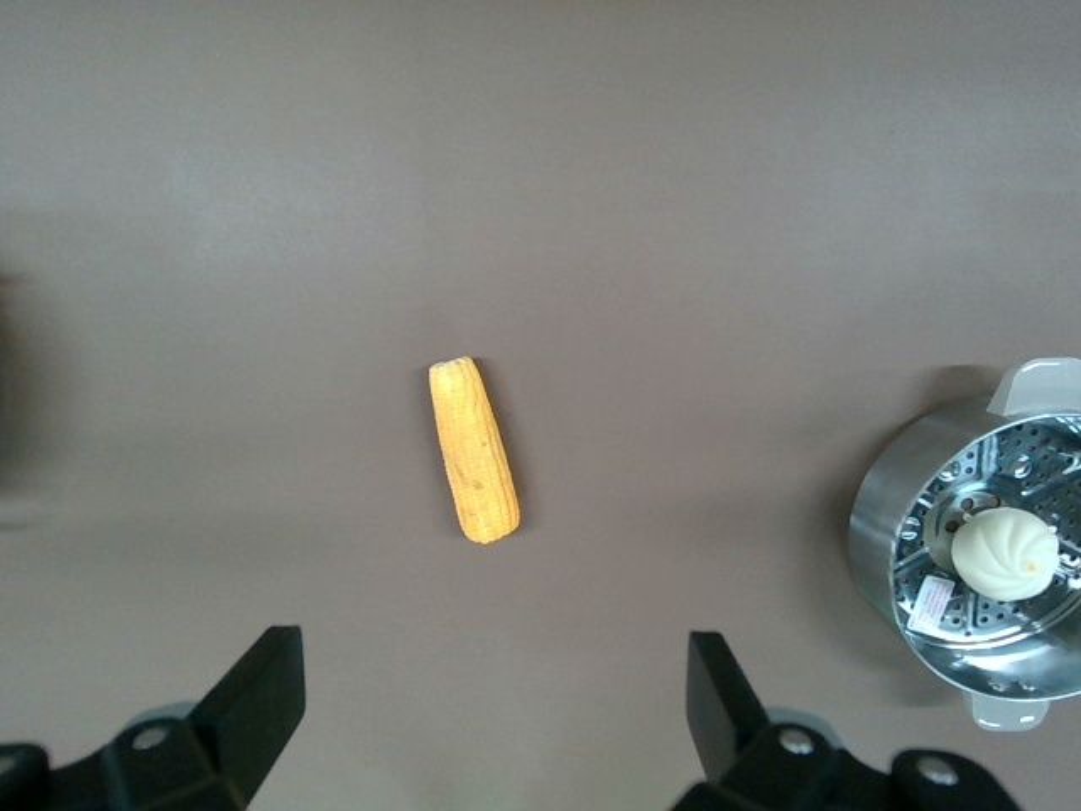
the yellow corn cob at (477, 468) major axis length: 15 cm
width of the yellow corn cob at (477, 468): 5 cm
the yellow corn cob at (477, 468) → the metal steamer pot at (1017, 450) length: 46 cm
